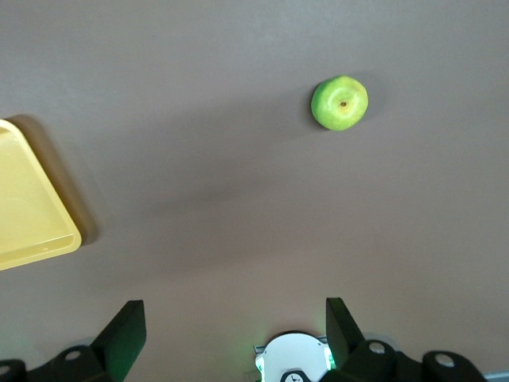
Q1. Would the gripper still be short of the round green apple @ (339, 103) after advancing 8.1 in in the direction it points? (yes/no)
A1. yes

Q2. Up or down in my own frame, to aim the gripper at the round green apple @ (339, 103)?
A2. up

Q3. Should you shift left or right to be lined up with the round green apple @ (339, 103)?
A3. right

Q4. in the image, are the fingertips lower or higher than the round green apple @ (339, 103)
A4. lower

